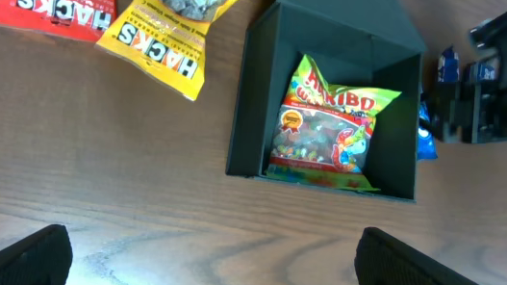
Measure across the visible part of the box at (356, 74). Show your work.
True size ≈ 20.9 cm
Edges: (244, 60), (418, 83)
Apparent size = sqrt((418 - 244)^2 + (83 - 60)^2) = 176 px
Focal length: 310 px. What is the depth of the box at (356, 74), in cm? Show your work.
Distance from the camera = focal length * true size / apparent size = 310 * 20.9 / 176 = 36.8 cm
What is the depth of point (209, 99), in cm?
36.8
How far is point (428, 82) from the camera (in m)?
0.474
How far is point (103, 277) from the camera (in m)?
0.315
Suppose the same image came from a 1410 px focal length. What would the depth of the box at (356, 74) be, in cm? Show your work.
Distance from the camera = focal length * true size / apparent size = 1410 * 20.9 / 176 = 167.4 cm
